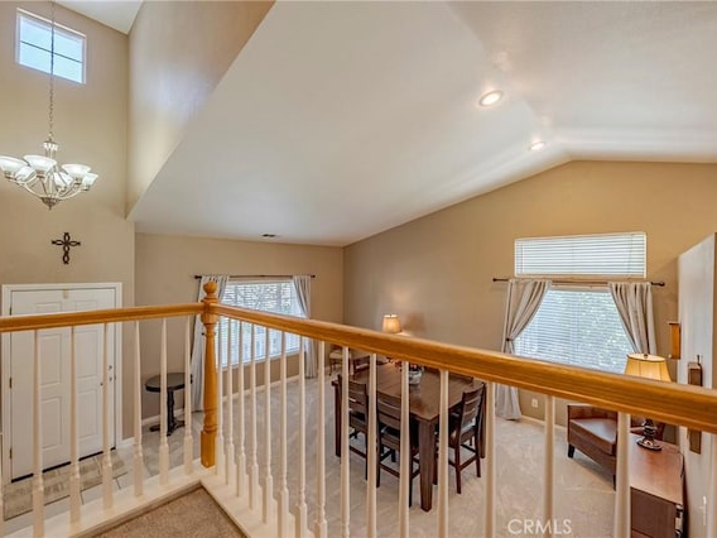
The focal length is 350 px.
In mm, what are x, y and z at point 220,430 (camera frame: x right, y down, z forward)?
(-797, 925, 1995)

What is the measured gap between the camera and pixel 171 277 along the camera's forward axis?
4.83 metres

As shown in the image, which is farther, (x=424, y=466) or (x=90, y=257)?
(x=90, y=257)

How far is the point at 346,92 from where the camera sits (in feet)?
8.59

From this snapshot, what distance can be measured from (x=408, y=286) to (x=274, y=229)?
2.53m

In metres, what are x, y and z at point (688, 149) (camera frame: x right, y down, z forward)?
(3.15, -1.14, 3.44)

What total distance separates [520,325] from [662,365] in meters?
1.90

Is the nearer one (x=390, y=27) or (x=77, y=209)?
(x=390, y=27)

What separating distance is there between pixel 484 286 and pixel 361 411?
296 cm

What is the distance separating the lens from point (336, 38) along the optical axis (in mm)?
2156

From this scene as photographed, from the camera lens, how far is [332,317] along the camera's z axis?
7.18 meters

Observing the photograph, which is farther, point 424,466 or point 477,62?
point 424,466

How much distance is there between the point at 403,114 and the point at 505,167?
83.5 inches

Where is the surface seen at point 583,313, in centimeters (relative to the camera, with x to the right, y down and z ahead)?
(288, 58, 458)

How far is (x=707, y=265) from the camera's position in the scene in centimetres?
208

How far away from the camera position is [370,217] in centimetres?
556

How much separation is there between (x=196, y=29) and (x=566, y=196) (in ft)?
15.0

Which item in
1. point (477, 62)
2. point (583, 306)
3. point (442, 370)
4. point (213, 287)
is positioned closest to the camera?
point (442, 370)

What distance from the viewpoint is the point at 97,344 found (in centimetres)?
389

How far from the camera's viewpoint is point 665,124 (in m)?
2.86

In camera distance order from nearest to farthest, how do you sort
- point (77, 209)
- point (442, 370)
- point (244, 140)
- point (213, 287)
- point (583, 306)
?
1. point (442, 370)
2. point (213, 287)
3. point (244, 140)
4. point (77, 209)
5. point (583, 306)

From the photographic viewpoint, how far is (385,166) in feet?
12.7

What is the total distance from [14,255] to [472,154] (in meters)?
4.81
